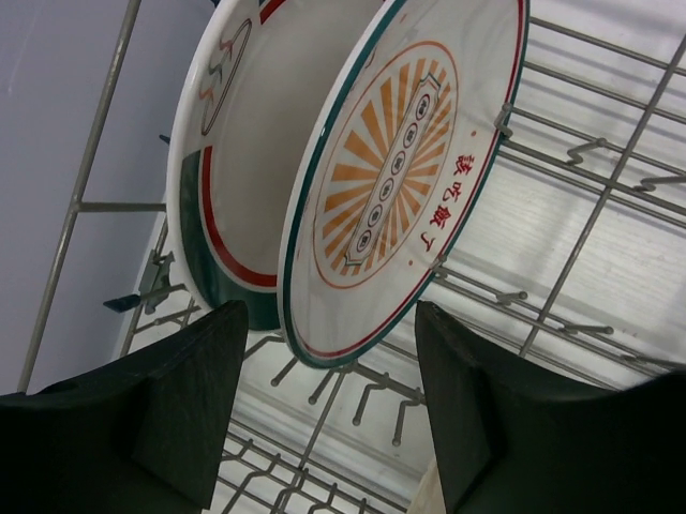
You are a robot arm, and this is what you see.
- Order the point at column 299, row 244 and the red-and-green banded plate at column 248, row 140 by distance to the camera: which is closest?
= point at column 299, row 244
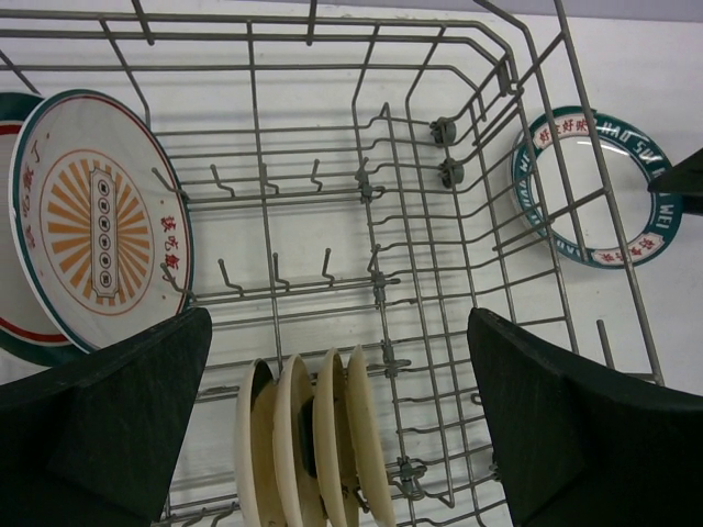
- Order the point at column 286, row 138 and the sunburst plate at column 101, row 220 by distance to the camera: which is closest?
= sunburst plate at column 101, row 220
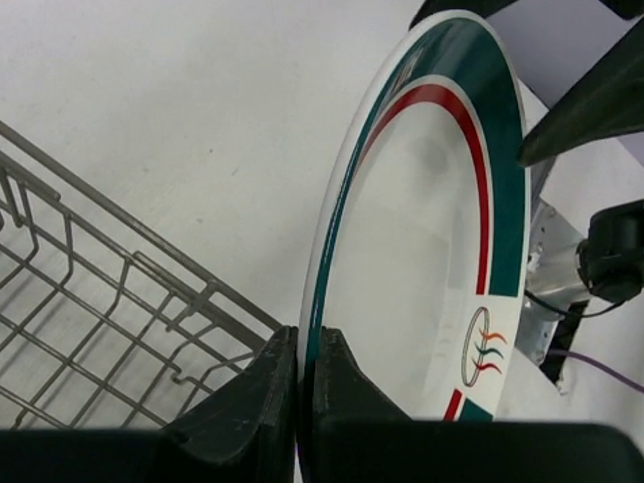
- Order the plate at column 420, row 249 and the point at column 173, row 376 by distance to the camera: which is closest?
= plate at column 420, row 249
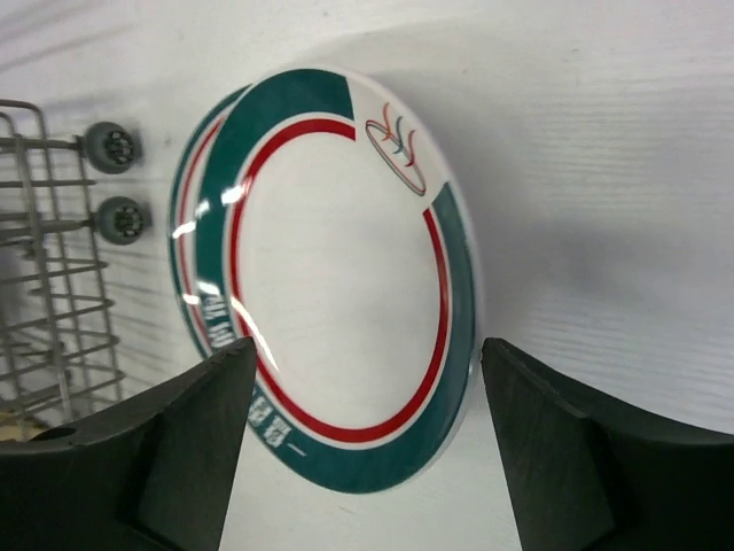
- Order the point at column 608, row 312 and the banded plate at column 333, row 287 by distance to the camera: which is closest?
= point at column 608, row 312
